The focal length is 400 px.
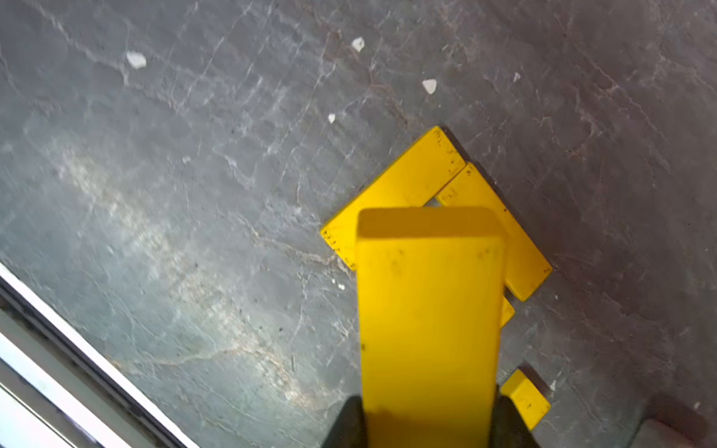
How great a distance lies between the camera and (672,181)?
26.4 centimetres

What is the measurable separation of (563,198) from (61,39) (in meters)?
0.299

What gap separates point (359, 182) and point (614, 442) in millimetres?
272

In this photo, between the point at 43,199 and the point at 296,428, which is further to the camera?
the point at 296,428

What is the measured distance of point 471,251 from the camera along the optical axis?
2.99 inches

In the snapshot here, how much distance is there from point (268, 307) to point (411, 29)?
0.177 m

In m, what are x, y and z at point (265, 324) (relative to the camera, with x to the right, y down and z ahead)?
(-0.052, 0.054, 0.246)

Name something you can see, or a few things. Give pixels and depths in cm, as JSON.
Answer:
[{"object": "yellow building block", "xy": [430, 335], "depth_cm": 8.2}]

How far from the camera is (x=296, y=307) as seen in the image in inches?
9.72

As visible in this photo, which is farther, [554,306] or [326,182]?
[554,306]

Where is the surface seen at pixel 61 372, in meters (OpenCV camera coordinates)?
(-0.151, 0.071, 0.240)

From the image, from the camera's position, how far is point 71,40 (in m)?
0.218

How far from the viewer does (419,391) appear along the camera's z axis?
0.086 meters

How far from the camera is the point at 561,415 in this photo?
0.280 metres

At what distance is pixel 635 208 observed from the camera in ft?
0.868

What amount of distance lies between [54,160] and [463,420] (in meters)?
0.232

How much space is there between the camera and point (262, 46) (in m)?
0.228
